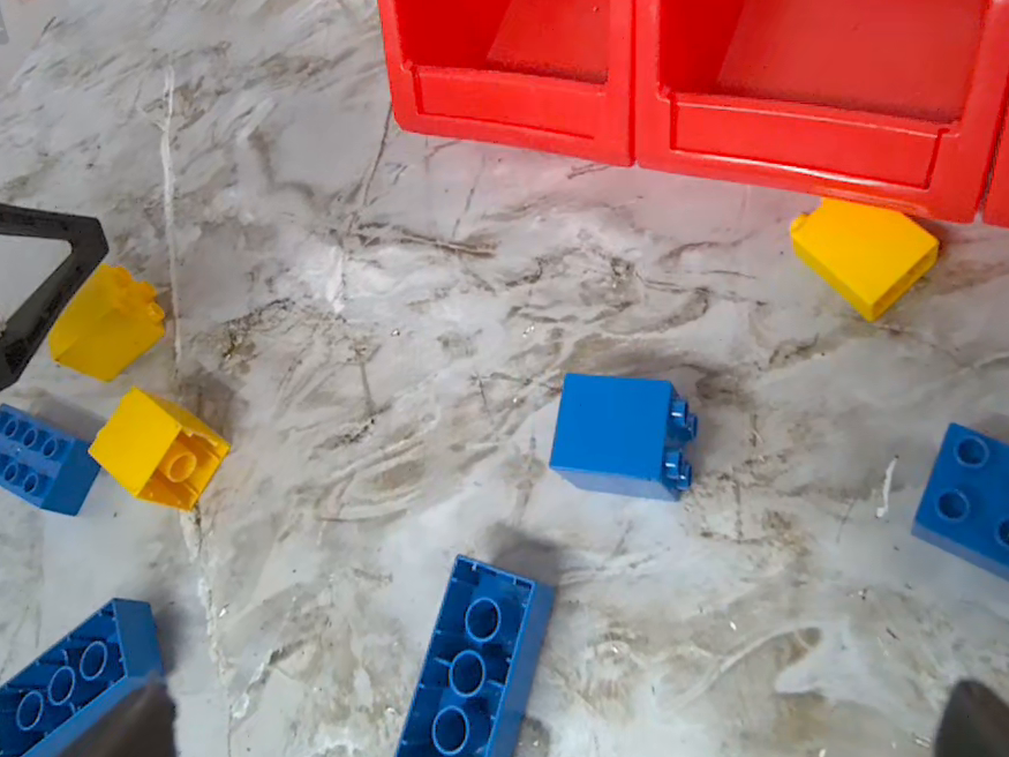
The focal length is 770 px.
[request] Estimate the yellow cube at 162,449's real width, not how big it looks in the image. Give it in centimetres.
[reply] 4.9 cm
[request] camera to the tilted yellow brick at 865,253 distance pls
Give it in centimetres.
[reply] 26.9 cm
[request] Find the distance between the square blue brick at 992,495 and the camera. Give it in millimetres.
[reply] 224 mm
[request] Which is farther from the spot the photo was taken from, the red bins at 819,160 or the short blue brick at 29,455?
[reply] the short blue brick
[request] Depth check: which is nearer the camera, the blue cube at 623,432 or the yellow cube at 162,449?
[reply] the blue cube
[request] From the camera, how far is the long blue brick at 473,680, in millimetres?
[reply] 260 mm
